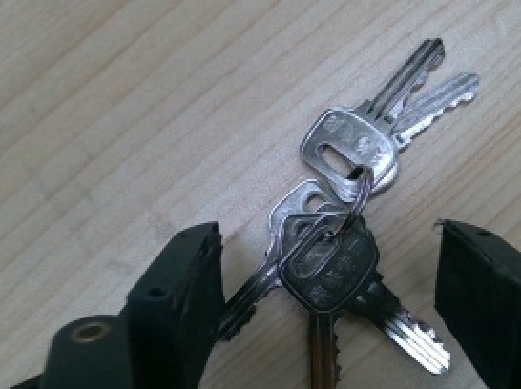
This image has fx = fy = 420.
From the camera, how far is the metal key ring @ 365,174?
roughly 11.4 cm
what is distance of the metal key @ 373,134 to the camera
roughly 11.5 cm
